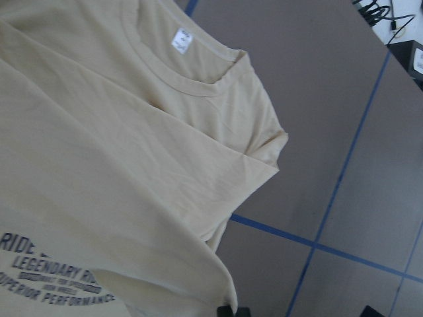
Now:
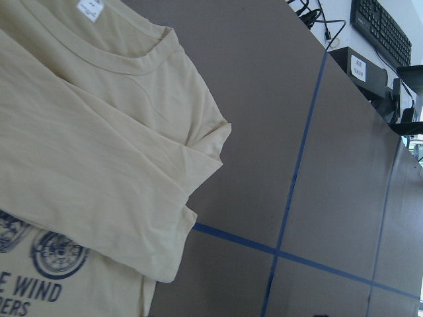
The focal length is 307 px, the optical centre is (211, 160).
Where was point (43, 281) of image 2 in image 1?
hidden
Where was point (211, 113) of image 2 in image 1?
[271, 124]
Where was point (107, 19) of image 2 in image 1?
[193, 50]
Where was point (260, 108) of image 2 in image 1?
[315, 117]
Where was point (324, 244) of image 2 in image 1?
[361, 238]
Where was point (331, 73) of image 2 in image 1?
[391, 77]
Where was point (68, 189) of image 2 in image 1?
[157, 193]
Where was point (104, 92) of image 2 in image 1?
[186, 113]
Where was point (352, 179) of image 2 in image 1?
[398, 179]
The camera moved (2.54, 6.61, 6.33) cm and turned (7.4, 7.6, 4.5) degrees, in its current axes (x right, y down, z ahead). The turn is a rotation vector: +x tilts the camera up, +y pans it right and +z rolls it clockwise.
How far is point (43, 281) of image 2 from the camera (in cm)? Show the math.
Same point in image 1: hidden, so can't triangulate
Depth by eye ≈ 28.2 cm
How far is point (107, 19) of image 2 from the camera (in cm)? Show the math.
Same point in image 1: (193, 50)
Lens distortion: small
Corrected for the turn = (193, 50) rotated by (-7.4, -7.6, -4.5) degrees = (146, 95)
Disparity in y = 95 − 19 = 76 px
Pixels from centre = 95 − 160 = -65 px
Depth = (focal length × move down − pixels from centre × move ahead) ÷ disparity = (307 × 6.61 − (-65) × 6.33) ÷ 76 = (2029.27 − (-411.45)) ÷ 76 = 2440.72 ÷ 76 = 32.1 cm
